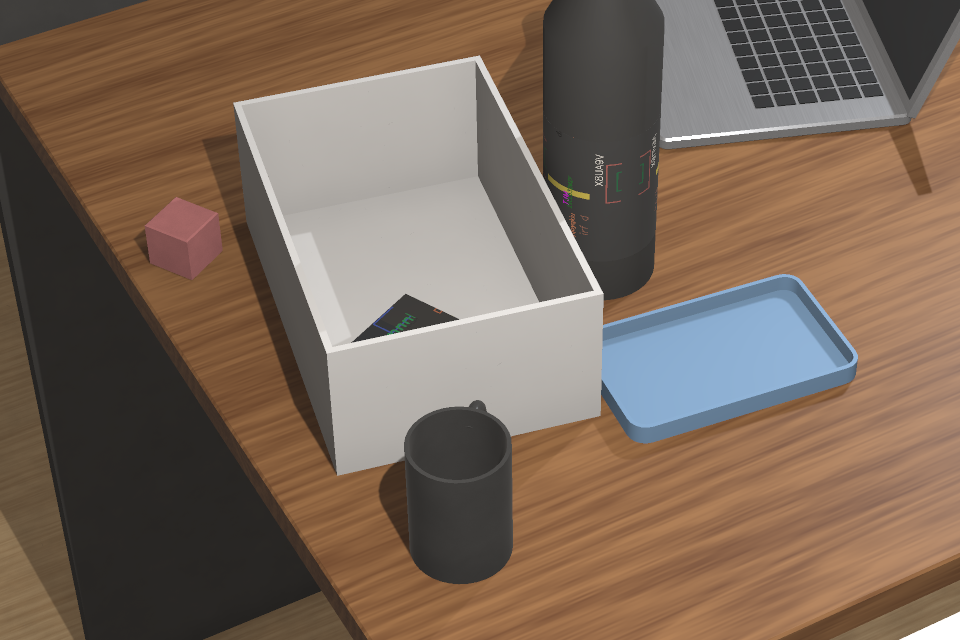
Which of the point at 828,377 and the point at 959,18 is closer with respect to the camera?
the point at 828,377

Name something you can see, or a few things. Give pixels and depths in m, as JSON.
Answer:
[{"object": "mug", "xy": [459, 512], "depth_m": 1.532}, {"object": "block", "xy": [183, 238], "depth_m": 1.794}]

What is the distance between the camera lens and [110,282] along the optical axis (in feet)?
7.515

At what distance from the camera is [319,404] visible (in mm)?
1670

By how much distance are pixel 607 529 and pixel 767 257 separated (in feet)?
1.053

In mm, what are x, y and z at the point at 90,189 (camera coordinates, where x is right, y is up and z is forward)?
(-322, 108, 1907)

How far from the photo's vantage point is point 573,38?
1641 mm

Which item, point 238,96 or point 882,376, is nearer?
point 882,376

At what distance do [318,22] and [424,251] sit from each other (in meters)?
0.339

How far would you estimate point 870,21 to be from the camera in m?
2.033

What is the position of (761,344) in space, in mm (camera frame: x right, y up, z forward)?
(213, -19, 1749)

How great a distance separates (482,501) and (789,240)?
438 millimetres

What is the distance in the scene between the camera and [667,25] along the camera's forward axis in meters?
2.045

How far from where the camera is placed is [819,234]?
72.74 inches

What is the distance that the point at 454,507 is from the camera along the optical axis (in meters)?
1.529

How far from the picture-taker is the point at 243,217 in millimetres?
1876

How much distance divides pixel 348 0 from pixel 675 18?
299 mm

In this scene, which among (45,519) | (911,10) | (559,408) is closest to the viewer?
(559,408)
